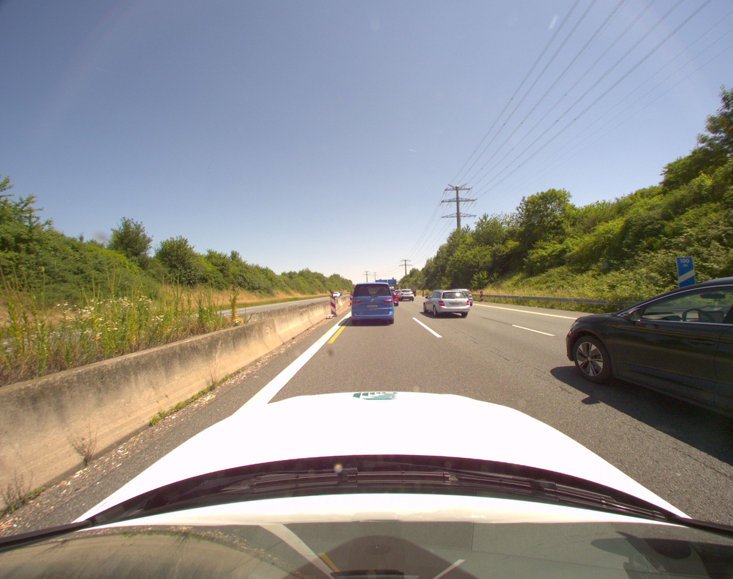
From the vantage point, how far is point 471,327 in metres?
10.5

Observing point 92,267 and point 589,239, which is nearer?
point 589,239

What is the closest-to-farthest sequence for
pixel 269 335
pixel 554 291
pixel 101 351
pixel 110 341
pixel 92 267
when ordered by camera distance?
1. pixel 101 351
2. pixel 110 341
3. pixel 269 335
4. pixel 554 291
5. pixel 92 267

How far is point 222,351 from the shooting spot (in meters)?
4.92

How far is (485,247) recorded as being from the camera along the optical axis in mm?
44355

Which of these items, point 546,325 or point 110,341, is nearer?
point 110,341

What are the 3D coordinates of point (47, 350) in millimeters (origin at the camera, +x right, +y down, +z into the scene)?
(-3728, 710, 3149)

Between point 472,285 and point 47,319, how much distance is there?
4455cm

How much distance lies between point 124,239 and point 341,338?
37.8 meters

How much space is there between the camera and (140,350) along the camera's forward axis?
11.1 ft

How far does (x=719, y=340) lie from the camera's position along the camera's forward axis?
2.68m

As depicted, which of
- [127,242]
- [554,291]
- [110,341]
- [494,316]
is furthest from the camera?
[127,242]

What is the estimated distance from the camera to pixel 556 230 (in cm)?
3347

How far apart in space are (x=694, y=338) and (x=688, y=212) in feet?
68.3

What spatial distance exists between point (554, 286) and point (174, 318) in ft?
91.5

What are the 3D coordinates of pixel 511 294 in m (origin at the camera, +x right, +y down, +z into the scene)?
(14.88, 0.69, 29.18)

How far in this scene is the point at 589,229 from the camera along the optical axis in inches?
1160

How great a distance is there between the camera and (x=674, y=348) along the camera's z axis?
3151 mm

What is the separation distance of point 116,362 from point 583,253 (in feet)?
98.9

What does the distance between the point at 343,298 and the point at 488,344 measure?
25.1m

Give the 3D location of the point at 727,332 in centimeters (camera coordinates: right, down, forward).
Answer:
(350, 43, 270)

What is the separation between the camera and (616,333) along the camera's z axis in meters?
3.82

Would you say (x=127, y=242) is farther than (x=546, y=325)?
Yes
